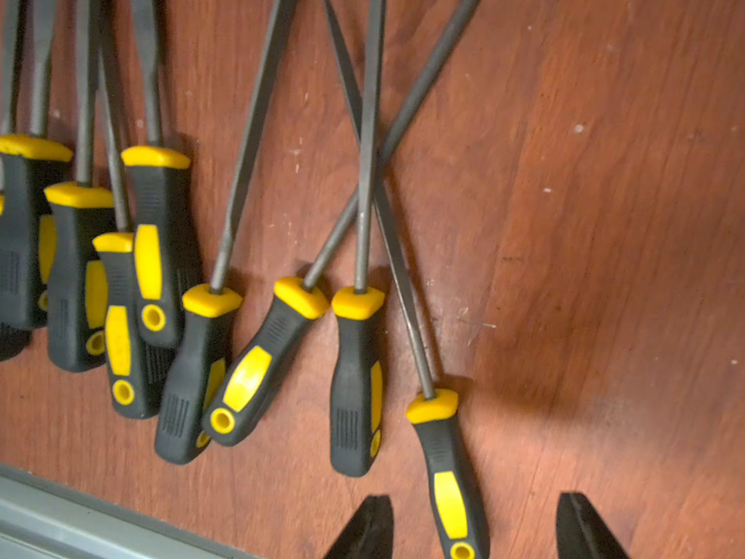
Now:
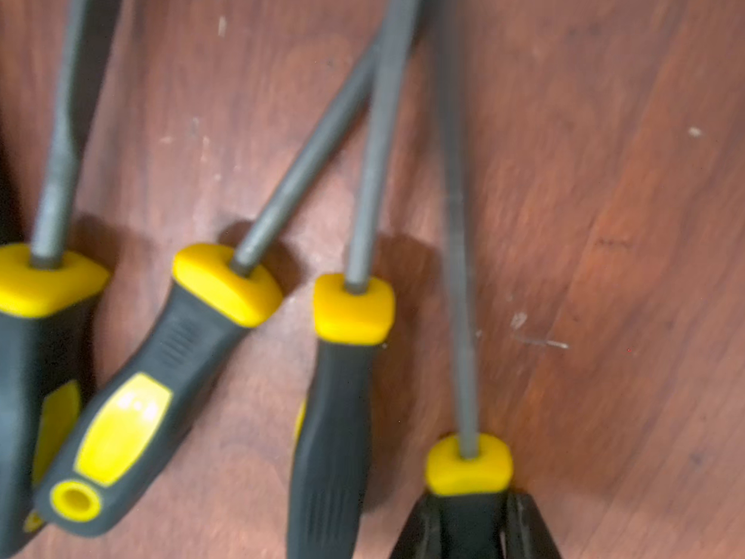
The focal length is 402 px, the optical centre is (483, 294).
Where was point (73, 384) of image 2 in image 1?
[223, 360]
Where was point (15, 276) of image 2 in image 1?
[203, 296]
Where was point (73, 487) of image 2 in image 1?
[221, 412]
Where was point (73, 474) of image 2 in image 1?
[222, 404]
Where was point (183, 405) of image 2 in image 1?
[277, 365]
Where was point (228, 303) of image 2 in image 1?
[301, 305]
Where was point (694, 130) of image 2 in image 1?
[547, 189]
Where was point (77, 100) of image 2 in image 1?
[233, 211]
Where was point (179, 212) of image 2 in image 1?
[277, 262]
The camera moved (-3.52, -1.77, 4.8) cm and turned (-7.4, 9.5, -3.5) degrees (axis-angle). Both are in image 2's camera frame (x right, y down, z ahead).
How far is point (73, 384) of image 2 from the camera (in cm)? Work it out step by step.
Same point in image 1: (223, 360)
Lens distortion: small
Corrected for the turn = (223, 360) rotated by (7.4, -9.5, 3.5) degrees = (117, 293)
Disparity in y = 293 - 384 = -91 px
Pixels from centre = 293 - 294 = -1 px
Depth = (focal length * move down - pixels from centre * move ahead) / disparity = (402 * (-1.77) - (-1) * 4.8) / (-91) = (-711.54 - (-4.8)) / (-91) = -706.74 / (-91) = 7.8 cm
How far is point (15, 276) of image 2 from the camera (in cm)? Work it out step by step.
Same point in image 1: (203, 296)
Lens distortion: small
Corrected for the turn = (203, 296) rotated by (7.4, -9.5, 3.5) degrees = (88, 218)
Disparity in x = 88 - 15 = 73 px
Pixels from centre = 88 - 483 = -395 px
Depth = (focal length * move right - pixels from centre * move ahead) / disparity = (402 * (-3.52) - (-395) * 4.8) / 73 = (-1415.04 - (-1896)) / 73 = 480.96 / 73 = 6.6 cm
